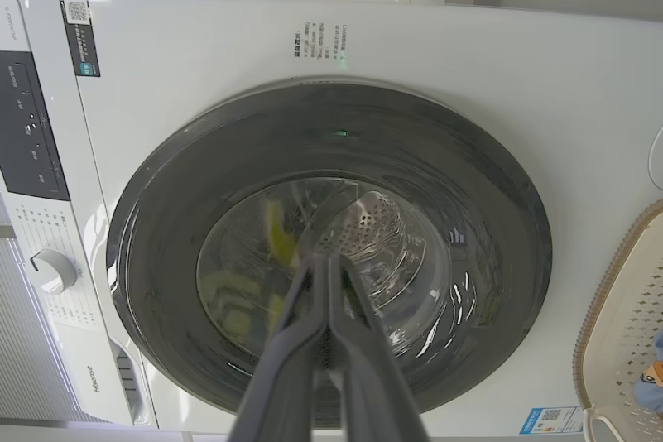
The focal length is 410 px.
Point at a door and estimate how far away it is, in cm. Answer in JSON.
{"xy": [324, 125], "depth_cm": 33.4}
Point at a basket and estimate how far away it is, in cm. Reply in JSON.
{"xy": [646, 290], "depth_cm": 43.8}
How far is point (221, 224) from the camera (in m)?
0.427
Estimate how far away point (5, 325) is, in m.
1.936
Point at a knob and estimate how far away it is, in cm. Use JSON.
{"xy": [53, 271], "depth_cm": 44.4}
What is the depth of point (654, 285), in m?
0.434
